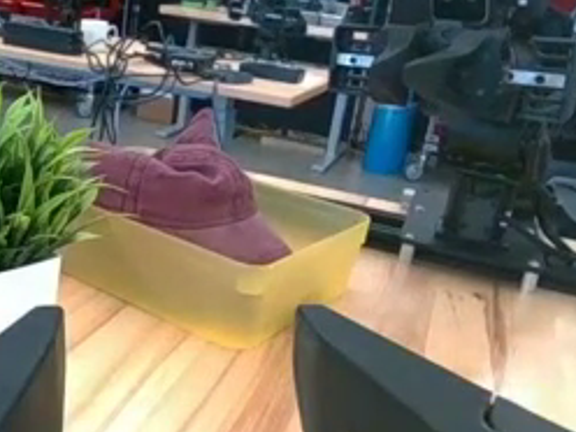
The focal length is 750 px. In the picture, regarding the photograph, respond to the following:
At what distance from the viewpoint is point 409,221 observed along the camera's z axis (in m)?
0.778

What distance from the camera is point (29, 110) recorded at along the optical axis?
1.369ft

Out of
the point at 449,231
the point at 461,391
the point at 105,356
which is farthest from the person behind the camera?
the point at 449,231

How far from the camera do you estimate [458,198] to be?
29.93 inches

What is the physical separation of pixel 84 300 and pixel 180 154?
139 mm

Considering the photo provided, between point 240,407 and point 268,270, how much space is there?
0.090 meters

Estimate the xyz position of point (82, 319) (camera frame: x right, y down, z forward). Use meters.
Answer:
(-0.145, 0.074, 0.518)

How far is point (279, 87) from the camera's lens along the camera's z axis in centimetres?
233.8

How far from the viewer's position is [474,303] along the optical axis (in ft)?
2.270

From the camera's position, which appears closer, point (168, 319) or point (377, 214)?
point (168, 319)

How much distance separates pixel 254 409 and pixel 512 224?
39.3cm

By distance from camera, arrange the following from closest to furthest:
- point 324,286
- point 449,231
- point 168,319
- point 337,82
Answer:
point 168,319, point 324,286, point 337,82, point 449,231

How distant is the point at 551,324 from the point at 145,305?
34.4 cm

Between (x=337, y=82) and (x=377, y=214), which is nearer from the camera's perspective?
(x=337, y=82)

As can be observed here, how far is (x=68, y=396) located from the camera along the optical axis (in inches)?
16.75

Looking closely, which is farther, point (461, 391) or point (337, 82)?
point (337, 82)

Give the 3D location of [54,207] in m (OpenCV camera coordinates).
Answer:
(-0.134, -0.005, 0.418)

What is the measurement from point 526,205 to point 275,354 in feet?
1.099

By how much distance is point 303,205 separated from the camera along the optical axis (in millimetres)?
675

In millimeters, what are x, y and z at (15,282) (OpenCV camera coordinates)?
(-159, 39, 419)

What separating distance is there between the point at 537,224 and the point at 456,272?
0.085 m

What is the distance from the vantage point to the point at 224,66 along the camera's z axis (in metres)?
2.466

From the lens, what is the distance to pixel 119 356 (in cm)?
48.1
